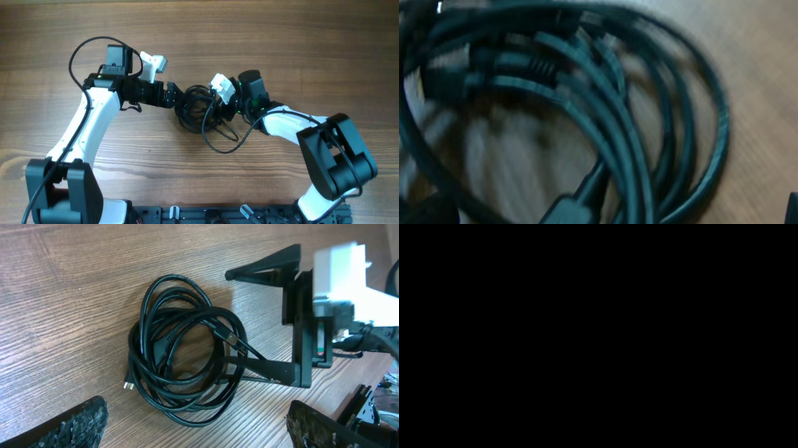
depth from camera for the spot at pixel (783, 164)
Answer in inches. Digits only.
5.1
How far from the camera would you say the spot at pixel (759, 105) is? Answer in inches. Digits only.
5.5
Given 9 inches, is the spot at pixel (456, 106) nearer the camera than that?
Yep.
